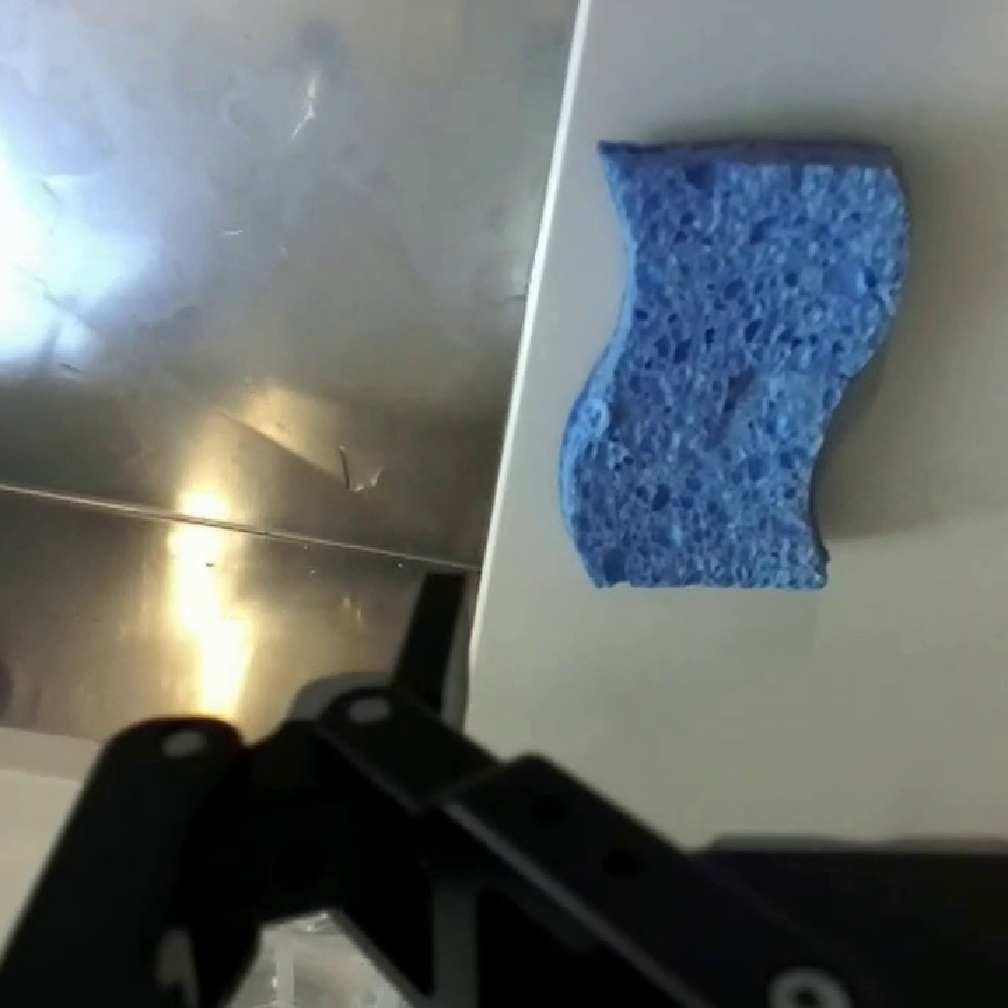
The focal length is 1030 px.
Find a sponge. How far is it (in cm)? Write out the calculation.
Position in the image: (739, 366)
Edge pixels: (703, 585), (762, 142)
Size in the image = sqrt((762 - 703)^2 + (585 - 142)^2) = 447 px
Actual size ≈ 10.5 cm
Depth = focal length * actual size / size in the image = 1030 * 10.5 / 447 = 24.2 cm
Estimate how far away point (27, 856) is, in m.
0.354
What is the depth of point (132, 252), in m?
0.422
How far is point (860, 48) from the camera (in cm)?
21.7
